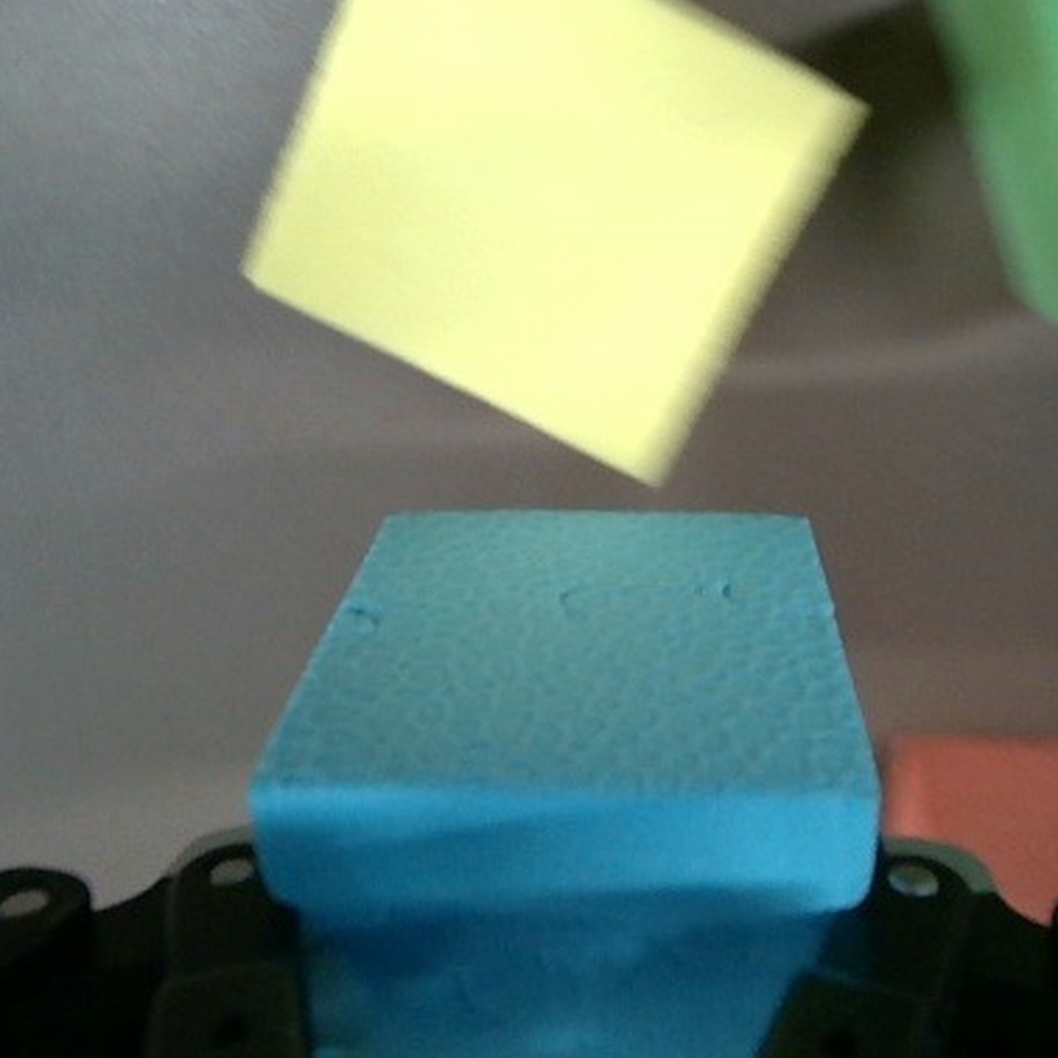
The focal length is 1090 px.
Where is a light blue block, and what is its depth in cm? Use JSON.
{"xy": [561, 715], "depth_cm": 10.9}
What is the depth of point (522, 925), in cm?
10.5
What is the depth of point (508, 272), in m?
0.149
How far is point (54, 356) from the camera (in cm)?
22.0
